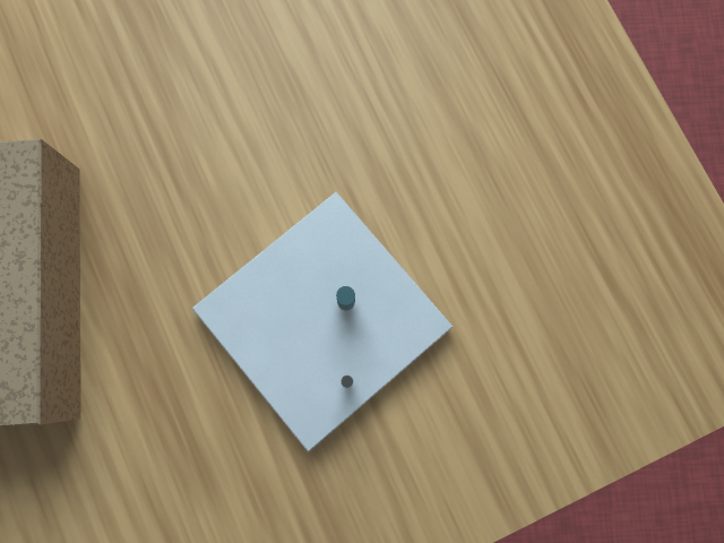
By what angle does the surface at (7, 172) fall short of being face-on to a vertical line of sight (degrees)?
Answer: 0
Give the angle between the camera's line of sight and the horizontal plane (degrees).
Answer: 80
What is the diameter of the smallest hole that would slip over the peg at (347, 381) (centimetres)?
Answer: 0.4
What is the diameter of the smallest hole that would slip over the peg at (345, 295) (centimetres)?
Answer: 0.7
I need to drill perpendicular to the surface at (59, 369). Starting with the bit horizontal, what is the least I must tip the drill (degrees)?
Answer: 0
